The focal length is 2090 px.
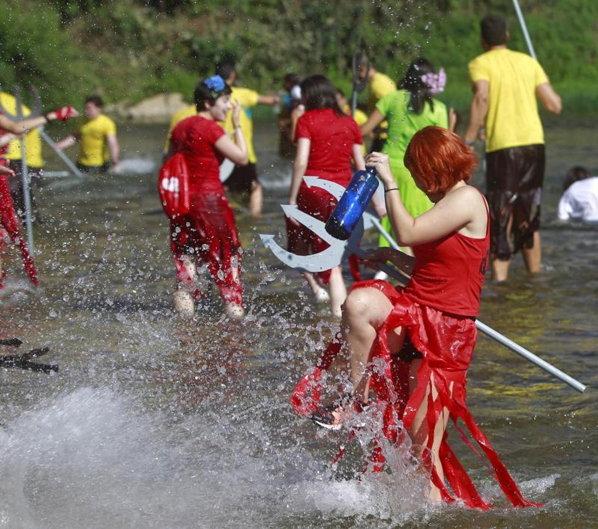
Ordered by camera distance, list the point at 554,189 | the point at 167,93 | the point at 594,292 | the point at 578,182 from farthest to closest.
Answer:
the point at 167,93 → the point at 554,189 → the point at 578,182 → the point at 594,292

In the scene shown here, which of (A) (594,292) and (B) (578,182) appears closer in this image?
(A) (594,292)

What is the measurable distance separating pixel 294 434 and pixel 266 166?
23639mm

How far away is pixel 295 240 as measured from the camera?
1429cm

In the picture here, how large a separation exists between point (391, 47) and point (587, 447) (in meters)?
24.9

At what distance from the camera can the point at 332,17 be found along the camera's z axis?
58.9 m

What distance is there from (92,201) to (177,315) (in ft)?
36.8

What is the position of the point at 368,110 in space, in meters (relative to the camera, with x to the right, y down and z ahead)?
(0.65, -1.46, 19.83)

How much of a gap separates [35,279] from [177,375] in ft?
13.2

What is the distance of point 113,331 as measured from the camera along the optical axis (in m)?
12.8

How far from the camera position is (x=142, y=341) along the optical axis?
12.3 m

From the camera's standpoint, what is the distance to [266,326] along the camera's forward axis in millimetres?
13477

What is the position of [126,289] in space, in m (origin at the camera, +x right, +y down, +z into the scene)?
(-1.25, 0.18, 15.15)

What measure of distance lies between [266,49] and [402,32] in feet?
49.5

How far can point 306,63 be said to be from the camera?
5697 cm

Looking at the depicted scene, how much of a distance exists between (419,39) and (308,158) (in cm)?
3412

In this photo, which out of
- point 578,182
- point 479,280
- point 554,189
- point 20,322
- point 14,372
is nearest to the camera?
point 479,280

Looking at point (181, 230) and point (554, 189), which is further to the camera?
point (554, 189)

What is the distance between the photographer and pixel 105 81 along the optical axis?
49969 mm

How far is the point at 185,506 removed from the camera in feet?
27.1

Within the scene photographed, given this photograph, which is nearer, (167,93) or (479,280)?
(479,280)

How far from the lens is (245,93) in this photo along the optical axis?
854 inches

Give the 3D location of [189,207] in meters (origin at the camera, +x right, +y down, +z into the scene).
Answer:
(-0.72, -0.37, 13.66)
